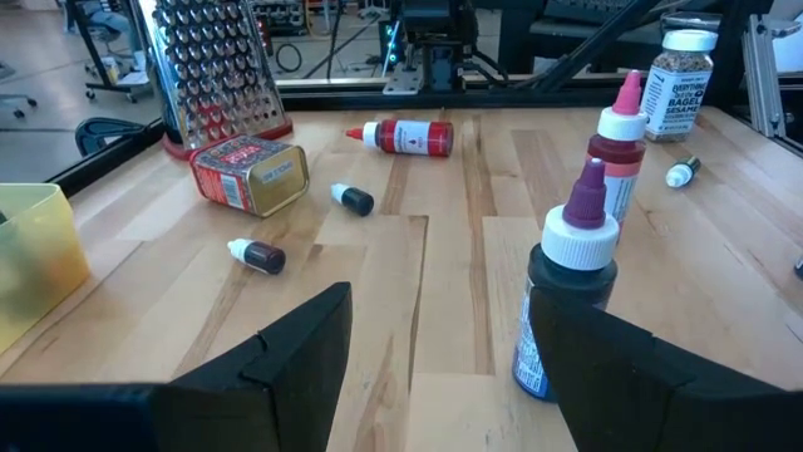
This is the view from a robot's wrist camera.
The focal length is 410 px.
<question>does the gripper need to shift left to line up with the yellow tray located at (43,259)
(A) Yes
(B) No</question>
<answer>(A)</answer>
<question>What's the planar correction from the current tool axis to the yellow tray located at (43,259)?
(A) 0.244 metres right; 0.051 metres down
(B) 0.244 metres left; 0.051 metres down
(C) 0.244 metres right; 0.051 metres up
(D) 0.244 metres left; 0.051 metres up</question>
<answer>(B)</answer>
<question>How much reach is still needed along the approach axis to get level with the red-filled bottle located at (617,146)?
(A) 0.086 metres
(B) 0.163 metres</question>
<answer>(B)</answer>
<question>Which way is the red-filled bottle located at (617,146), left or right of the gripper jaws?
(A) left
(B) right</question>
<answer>(B)</answer>
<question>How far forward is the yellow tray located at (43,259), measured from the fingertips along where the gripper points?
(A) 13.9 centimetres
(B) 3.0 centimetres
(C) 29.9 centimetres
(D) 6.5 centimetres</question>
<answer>(A)</answer>
